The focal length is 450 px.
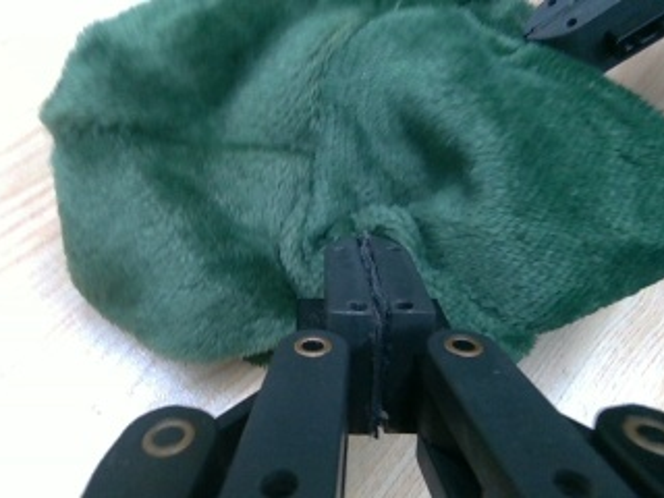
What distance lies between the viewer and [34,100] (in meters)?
0.153

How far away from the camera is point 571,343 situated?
0.158 m

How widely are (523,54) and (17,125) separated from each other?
16.2 cm

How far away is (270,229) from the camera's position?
97mm

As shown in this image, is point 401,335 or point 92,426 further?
point 92,426

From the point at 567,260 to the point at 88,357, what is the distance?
0.411 ft

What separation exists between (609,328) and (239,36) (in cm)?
15.7

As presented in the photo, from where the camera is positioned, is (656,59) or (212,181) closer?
(212,181)

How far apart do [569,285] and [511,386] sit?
1.75 inches

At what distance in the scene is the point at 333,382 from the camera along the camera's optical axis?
0.203 feet

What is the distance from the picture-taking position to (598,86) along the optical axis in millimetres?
105

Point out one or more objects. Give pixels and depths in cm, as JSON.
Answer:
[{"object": "plush", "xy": [374, 135], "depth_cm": 11.9}]

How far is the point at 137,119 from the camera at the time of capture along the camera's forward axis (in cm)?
10.9

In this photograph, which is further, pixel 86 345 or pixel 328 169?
pixel 86 345

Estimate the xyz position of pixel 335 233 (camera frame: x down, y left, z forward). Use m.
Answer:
(-0.003, -0.001, 0.099)

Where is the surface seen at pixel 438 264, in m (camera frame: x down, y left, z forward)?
(0.004, -0.024, 0.103)

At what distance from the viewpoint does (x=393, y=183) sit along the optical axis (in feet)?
0.365

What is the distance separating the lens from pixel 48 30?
0.545ft
